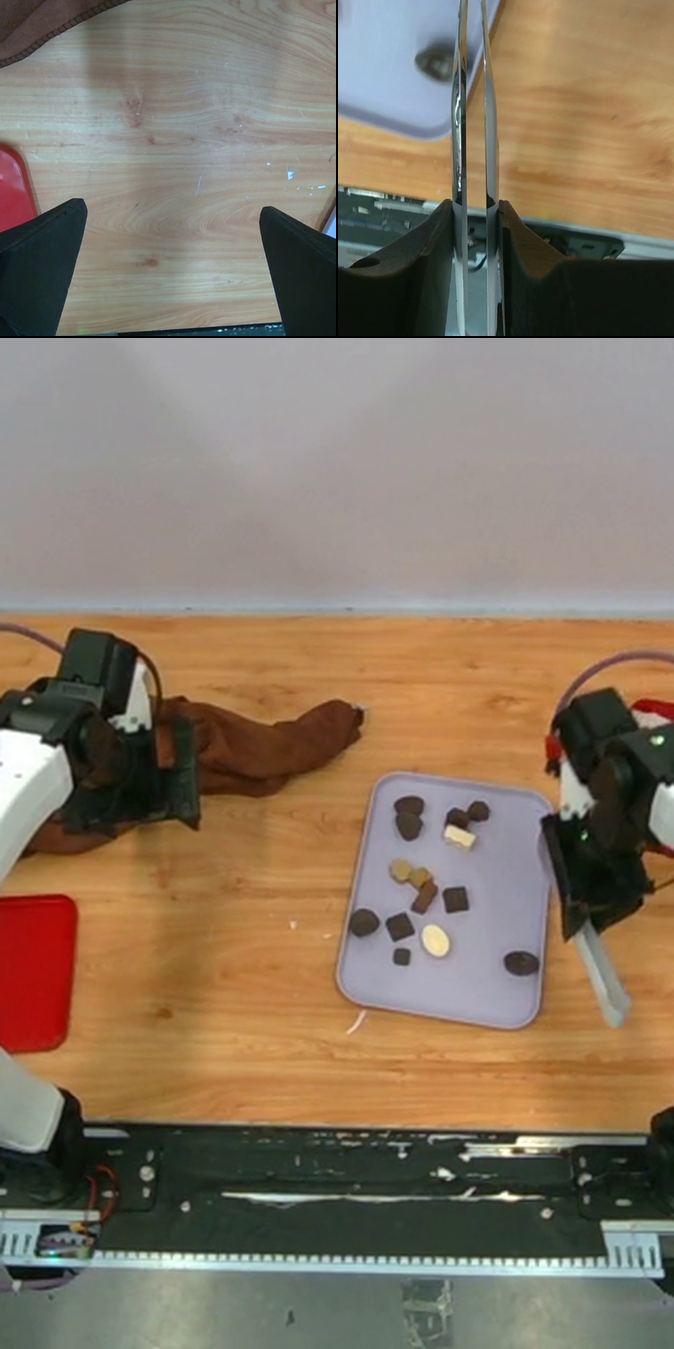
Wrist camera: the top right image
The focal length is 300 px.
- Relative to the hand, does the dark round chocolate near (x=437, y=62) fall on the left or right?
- Pretty sure it's left.
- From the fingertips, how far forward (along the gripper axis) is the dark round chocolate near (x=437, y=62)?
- 107mm forward.
